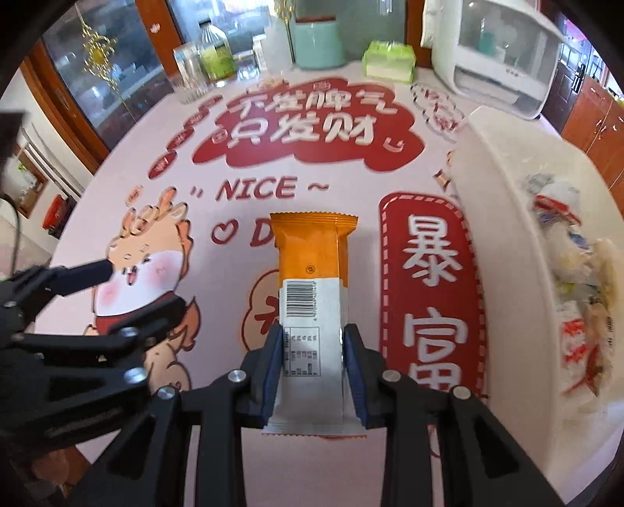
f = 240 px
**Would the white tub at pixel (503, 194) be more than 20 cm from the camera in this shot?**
no

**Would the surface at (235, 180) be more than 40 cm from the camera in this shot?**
no

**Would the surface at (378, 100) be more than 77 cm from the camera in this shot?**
no

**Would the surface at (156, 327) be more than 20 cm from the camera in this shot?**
no

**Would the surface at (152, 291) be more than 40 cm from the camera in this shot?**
no

